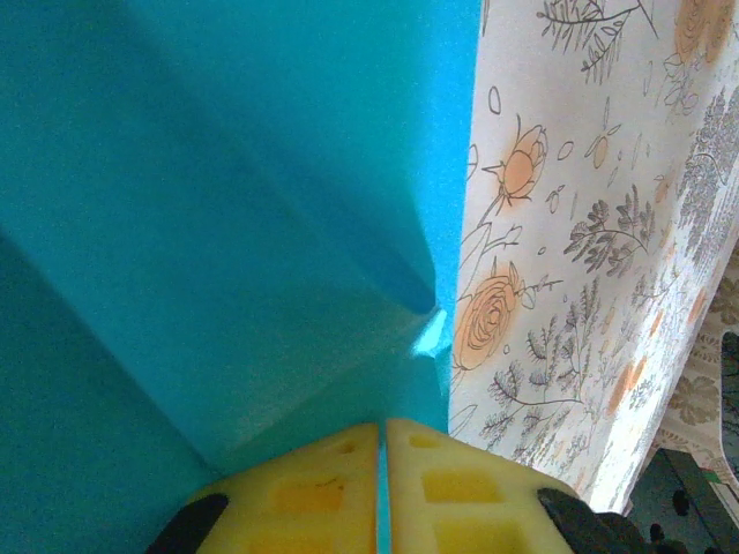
Query: Depth-wise, the spot at (381, 136) or the spot at (566, 286): which comes first? Answer in JSON.
Result: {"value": "spot at (381, 136)"}
Query: Which has the lower depth value, the creased teal paper at (231, 231) or the spot at (382, 489)? Answer in JSON.
Result: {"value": "creased teal paper at (231, 231)"}
Query: What's the length of the vector from the creased teal paper at (231, 231) to the spot at (534, 214)? Report lengths in metres. Answer in JSON.
Result: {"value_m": 0.085}
Query: Which is farther out, the spot at (531, 266) or the spot at (77, 453)? Answer in JSON.
Result: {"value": "spot at (531, 266)"}
Query: Range to the spot at (625, 257)? Report lengths in metres. Answer in JSON.
Result: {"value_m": 0.193}
Query: Report the depth value at the spot at (534, 214). Report lengths in metres. Answer in JSON.
Result: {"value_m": 0.115}
Query: Let me check the distance from the spot at (625, 257) to the spot at (382, 489). Report lengths in metres. Answer in JSON.
Result: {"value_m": 0.159}
